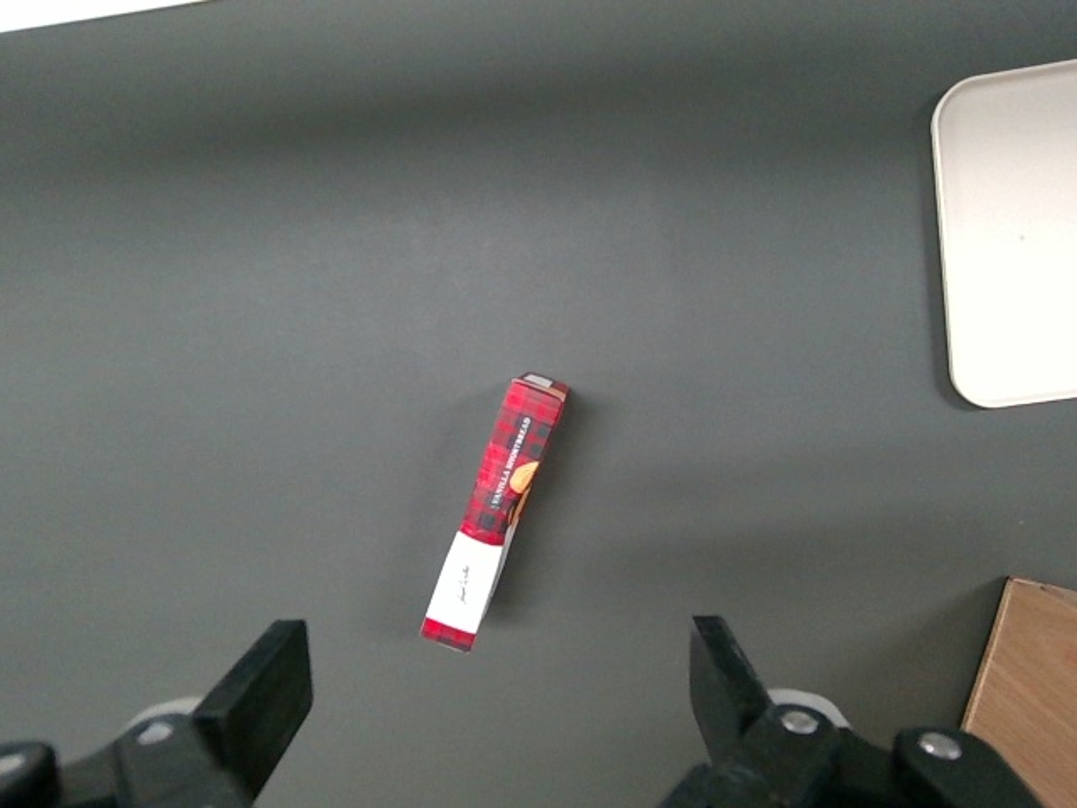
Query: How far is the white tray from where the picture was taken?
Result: about 53.2 cm
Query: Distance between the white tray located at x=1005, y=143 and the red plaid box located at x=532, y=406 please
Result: about 44.5 cm
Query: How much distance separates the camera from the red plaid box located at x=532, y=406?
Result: about 48.8 cm
